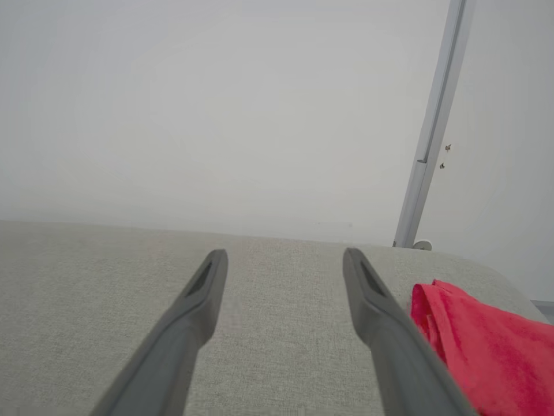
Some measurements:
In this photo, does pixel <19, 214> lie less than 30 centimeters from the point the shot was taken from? no
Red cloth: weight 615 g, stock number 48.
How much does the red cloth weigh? 615 g
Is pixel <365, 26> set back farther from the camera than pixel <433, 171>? no
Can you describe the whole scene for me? A mostly bare, grey, textured surface stretches out beneath two dark gripper fingers, with a bright red folded cloth at the right edge. Behind it is a plain whitish wall, and a slightly tilted grey post stands toward the right.
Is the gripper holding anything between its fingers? No, nothing.
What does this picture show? Two dark gripper fingers reach over a plain grey surface with a bright red piece of folded fabric at the right, in front of a pale wall with a grey post.
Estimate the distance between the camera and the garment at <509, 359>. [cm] 22.4 centimeters
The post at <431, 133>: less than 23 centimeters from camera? no
